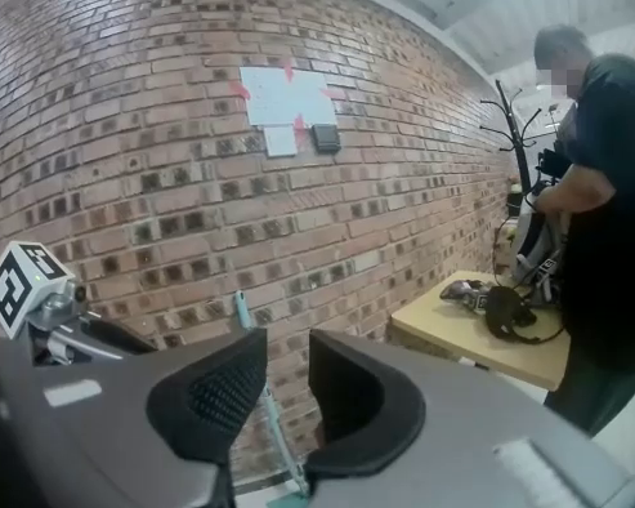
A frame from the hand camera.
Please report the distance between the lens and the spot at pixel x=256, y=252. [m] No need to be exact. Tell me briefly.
Roughly 0.51 m from the viewpoint.
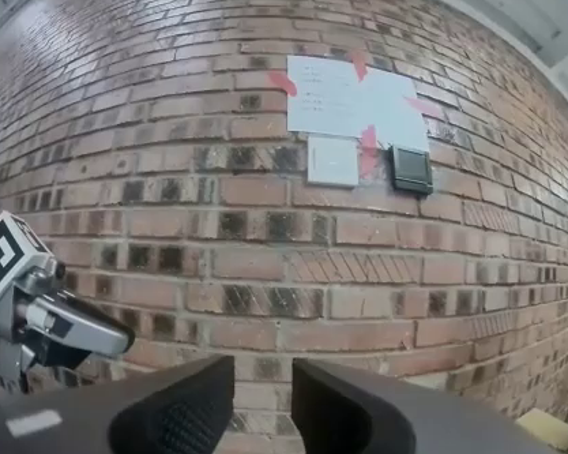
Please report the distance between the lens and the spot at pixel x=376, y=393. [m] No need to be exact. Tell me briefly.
Roughly 0.06 m from the viewpoint.
